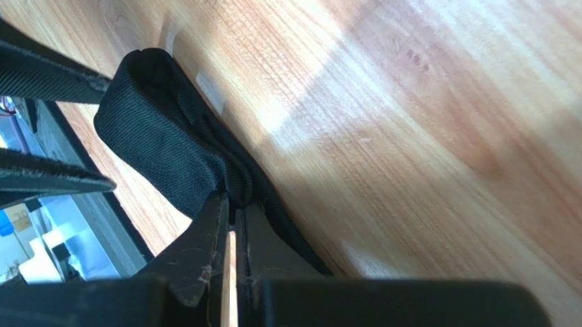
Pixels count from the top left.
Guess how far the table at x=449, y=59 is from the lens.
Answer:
7.8 centimeters.
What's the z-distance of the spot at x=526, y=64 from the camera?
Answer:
6.9 centimeters.
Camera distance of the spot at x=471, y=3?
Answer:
7.1 centimeters.
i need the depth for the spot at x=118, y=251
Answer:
39.4 centimeters.
